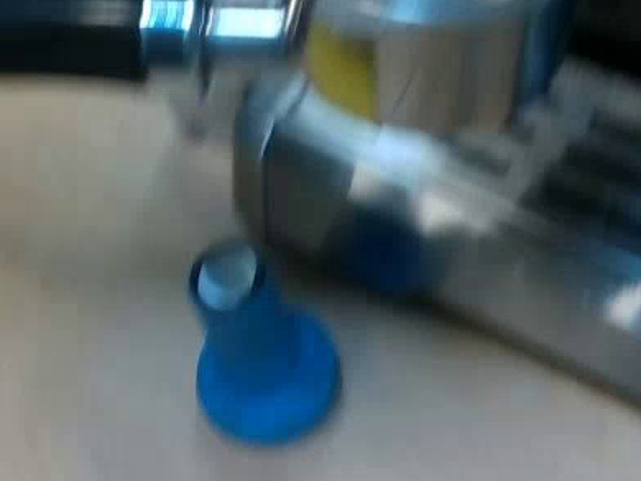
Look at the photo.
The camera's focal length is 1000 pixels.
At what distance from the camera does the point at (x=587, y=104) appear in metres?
roughly 0.331 metres
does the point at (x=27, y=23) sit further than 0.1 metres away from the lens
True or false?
true
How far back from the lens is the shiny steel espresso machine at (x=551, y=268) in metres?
roughly 0.303 metres
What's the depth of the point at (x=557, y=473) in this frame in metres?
roughly 0.321 metres
